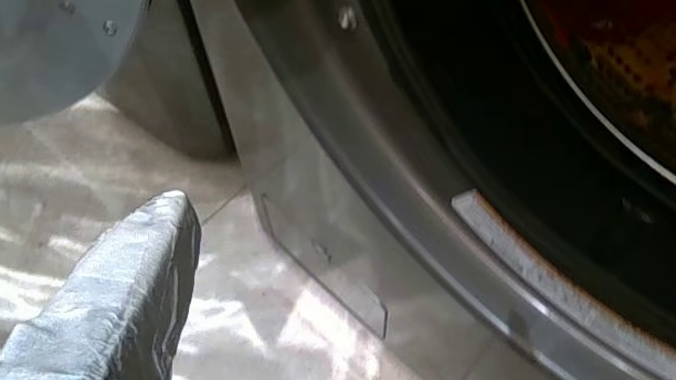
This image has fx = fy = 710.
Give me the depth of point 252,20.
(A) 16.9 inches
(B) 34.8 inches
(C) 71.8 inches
(A)
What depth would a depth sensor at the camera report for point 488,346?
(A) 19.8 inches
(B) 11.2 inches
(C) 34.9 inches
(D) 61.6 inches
(A)
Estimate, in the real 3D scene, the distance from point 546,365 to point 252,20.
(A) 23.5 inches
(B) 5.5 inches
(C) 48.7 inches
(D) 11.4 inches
(D)
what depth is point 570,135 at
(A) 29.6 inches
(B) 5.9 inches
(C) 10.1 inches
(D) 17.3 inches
(D)
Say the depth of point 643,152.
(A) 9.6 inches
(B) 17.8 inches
(B)
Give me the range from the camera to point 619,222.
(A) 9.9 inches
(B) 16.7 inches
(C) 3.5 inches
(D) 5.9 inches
(B)
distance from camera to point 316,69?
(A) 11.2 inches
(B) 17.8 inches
(B)
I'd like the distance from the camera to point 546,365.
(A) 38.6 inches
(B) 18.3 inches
(B)
